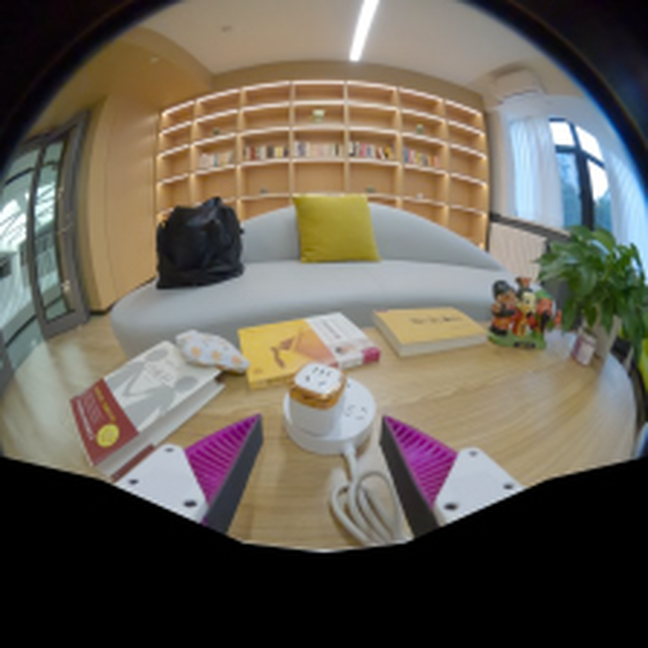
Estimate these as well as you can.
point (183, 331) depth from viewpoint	0.642 m
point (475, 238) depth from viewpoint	2.594 m
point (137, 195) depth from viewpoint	1.785 m
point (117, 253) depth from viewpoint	1.680 m
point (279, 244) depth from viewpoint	1.213 m
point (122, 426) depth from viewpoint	0.186 m
